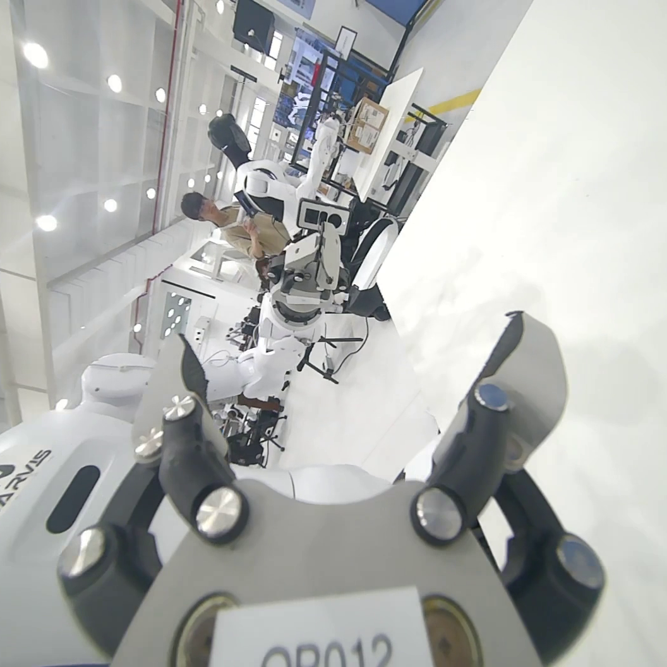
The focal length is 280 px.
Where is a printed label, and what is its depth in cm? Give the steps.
Location: (323, 631)
Opposite edges: (214, 626), (425, 626)
Apparent size = 425 − 214 = 211 px
True size ≈ 3.3 cm
Depth = focal length × true size ÷ apparent size = 280 × 3.3 ÷ 211 = 4.4 cm
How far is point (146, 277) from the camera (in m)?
4.325
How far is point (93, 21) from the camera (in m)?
2.757
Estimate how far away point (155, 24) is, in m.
3.470
